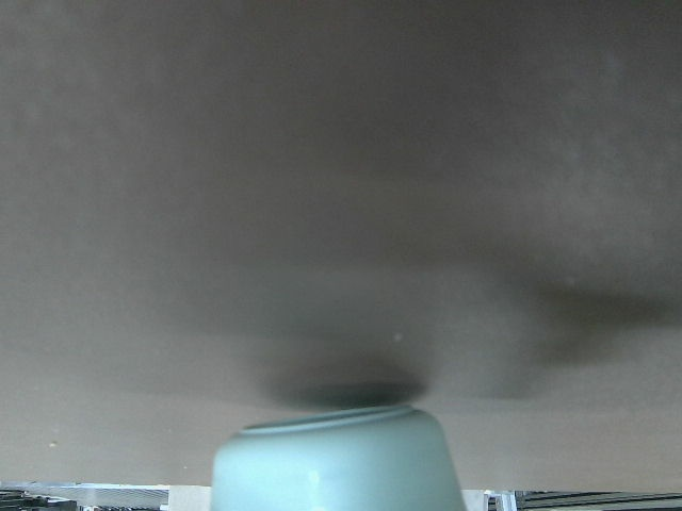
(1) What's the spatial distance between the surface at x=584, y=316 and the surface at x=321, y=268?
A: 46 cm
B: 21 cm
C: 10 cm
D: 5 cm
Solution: D: 5 cm
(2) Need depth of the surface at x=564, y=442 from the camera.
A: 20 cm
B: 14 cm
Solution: A: 20 cm
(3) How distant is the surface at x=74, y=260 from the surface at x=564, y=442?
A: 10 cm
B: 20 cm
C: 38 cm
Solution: B: 20 cm
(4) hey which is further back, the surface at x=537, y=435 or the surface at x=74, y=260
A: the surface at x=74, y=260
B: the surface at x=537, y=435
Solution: B: the surface at x=537, y=435
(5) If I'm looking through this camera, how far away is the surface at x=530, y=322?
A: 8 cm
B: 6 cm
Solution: A: 8 cm
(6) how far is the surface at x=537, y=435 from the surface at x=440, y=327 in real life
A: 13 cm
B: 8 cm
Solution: A: 13 cm
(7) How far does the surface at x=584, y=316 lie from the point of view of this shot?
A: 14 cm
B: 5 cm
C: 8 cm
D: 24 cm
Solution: C: 8 cm
